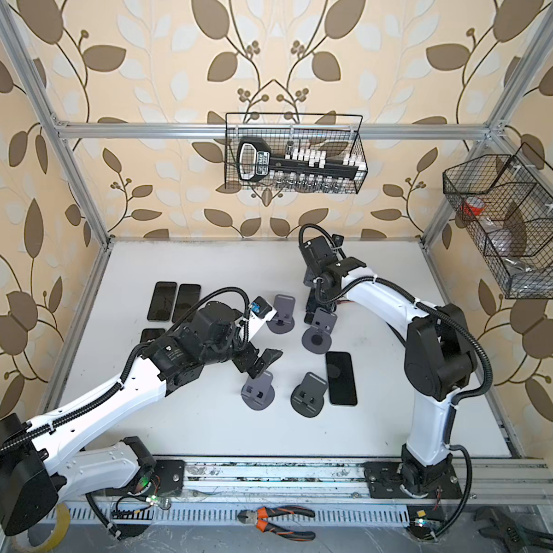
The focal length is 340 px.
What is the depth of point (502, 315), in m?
0.916
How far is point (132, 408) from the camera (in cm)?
49.8
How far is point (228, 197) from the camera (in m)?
1.130
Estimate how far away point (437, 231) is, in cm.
120.0
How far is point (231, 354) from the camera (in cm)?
63.8
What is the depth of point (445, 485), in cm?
73.8
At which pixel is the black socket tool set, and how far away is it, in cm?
(256, 161), 86.2 cm
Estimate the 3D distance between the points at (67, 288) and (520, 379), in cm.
126.3
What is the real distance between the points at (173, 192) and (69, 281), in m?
0.424
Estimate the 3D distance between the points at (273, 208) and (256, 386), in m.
0.608
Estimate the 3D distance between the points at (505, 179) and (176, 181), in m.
0.905
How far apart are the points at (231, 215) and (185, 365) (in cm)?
75.0
